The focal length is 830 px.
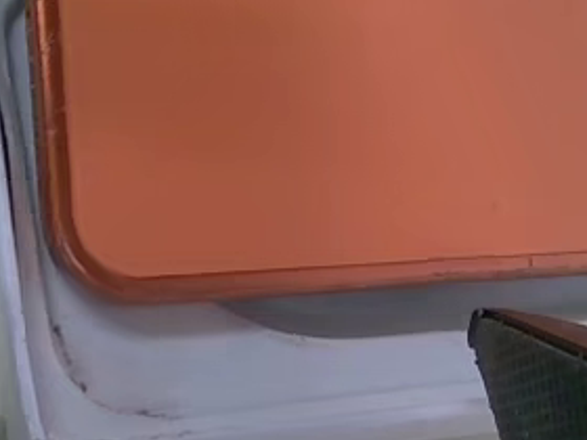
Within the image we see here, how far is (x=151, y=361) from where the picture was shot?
122 millimetres

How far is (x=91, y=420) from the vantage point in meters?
0.114

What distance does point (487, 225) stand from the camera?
138 millimetres

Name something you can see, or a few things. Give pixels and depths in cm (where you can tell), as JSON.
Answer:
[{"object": "white box", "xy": [179, 428], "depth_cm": 11.9}, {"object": "phone", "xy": [346, 70]}]

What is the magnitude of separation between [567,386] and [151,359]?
6.1cm

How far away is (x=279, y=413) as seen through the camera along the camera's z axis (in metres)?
0.127

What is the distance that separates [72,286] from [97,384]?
0.015m

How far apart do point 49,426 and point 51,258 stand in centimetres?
2.5

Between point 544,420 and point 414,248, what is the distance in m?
0.046

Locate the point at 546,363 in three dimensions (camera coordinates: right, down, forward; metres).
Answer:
(0.025, 0.015, 0.089)

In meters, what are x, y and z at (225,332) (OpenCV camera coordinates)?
(-0.011, 0.018, 0.130)

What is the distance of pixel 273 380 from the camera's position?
0.130m

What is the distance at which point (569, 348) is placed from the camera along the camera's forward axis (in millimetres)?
86

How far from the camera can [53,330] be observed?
11.7 cm

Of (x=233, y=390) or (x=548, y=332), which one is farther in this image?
(x=233, y=390)

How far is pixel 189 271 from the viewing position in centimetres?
11.4
